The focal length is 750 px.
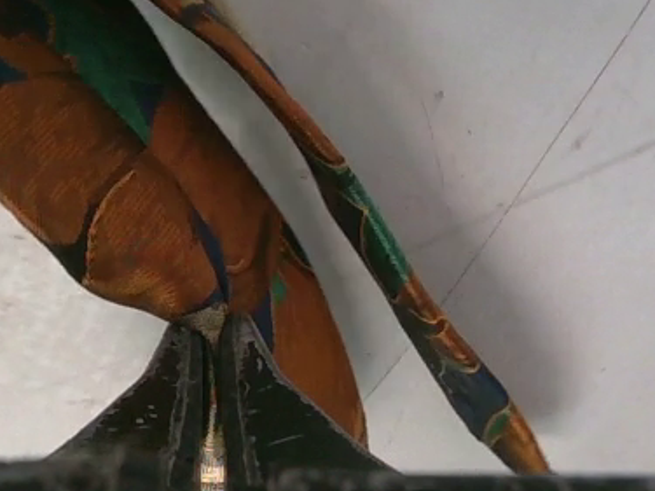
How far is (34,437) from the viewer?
22.4cm

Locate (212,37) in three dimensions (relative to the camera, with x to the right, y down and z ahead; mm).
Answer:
(-24, -43, 154)

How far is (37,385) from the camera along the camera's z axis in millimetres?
213

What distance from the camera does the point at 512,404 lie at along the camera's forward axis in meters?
0.233

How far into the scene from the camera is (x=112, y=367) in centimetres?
21.4

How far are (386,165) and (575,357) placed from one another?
0.300 feet

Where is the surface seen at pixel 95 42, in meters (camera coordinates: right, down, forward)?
(-0.044, -0.038, 0.137)

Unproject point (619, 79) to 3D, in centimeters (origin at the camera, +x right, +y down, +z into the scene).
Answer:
(6.9, -4.0, 19.2)

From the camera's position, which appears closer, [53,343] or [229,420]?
[229,420]

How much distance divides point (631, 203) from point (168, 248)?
0.444 feet

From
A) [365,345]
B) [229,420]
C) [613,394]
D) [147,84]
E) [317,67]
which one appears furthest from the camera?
[613,394]

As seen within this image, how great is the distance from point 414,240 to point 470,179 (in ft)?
0.071

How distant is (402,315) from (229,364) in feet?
0.317

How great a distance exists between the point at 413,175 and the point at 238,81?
0.052 meters

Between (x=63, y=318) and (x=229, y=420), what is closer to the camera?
(x=229, y=420)

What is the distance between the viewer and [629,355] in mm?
241

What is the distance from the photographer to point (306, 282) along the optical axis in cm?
18.8

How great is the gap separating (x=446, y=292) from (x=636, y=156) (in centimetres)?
5.9

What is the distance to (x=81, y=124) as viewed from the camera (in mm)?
126

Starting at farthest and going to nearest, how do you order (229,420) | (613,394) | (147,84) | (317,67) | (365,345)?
1. (613,394)
2. (365,345)
3. (317,67)
4. (147,84)
5. (229,420)

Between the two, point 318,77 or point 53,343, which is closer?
point 318,77

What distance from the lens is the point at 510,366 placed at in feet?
0.775

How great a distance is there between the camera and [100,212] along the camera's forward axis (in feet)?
0.409
